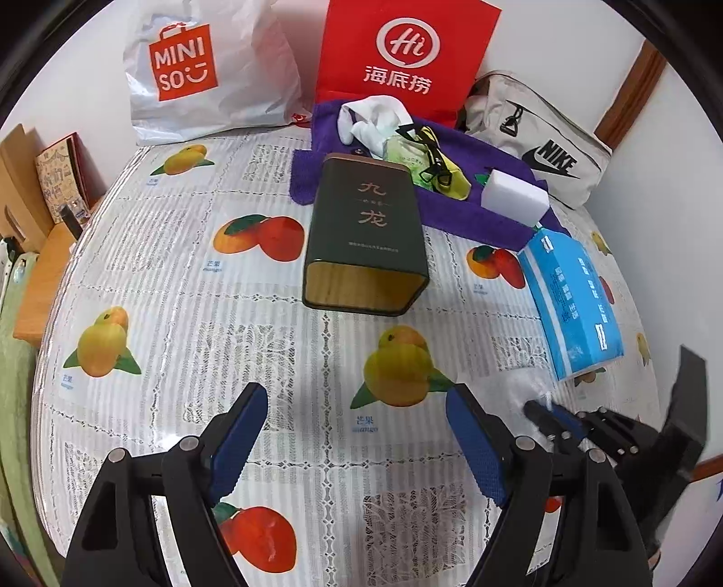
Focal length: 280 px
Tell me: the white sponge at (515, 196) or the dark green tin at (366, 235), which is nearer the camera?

the dark green tin

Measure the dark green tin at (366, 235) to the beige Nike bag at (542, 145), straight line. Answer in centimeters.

approximately 43.3 cm

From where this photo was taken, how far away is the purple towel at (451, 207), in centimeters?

approximately 25.4 cm

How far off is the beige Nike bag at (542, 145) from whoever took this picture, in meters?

approximately 0.335 m

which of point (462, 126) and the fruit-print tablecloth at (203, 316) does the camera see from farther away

point (462, 126)

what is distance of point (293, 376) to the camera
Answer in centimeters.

approximately 18.4 cm

